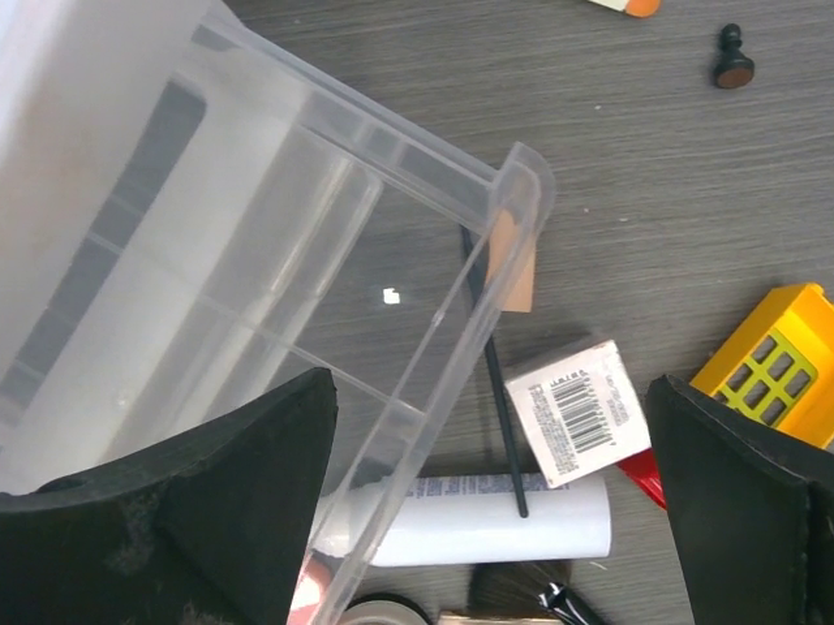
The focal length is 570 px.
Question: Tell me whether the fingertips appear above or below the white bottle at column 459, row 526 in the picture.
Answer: above

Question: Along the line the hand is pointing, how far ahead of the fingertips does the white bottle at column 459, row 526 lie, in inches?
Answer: approx. 0.7 inches

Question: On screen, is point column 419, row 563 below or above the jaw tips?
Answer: below

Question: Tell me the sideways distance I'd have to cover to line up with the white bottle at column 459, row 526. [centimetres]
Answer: left 1.7 centimetres

